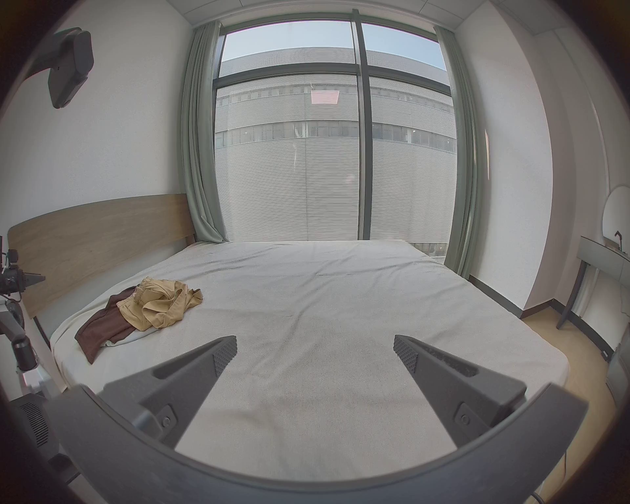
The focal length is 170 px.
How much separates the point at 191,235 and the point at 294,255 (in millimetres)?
1120

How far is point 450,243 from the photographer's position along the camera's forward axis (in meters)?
1.385

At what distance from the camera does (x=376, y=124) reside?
1.209m

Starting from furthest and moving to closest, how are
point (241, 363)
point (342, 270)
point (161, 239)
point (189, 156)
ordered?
point (189, 156)
point (161, 239)
point (342, 270)
point (241, 363)

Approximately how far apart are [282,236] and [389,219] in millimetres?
1008

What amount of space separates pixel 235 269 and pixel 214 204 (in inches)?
32.69

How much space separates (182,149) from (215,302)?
1437 millimetres

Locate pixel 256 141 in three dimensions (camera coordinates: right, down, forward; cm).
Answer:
(-53.6, -100.9, 135.0)

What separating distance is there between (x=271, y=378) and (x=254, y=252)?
3.085 feet

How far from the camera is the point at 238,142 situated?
1341mm

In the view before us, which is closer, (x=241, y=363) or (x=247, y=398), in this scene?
(x=247, y=398)

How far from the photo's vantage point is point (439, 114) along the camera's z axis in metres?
1.130

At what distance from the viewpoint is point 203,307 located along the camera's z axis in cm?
54.6

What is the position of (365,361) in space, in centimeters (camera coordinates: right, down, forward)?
(11.9, 25.8, 34.8)

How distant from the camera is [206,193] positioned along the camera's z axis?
50.94 inches

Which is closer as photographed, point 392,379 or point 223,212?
point 392,379

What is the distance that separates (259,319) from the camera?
505 millimetres

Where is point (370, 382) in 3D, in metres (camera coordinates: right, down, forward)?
(0.119, 0.276, 0.294)

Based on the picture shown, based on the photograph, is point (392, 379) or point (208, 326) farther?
point (208, 326)

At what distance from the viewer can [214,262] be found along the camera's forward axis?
96.3 centimetres

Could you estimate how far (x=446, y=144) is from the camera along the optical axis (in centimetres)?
120.6

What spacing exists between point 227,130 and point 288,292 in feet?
5.346

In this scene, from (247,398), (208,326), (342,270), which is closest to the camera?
(247,398)
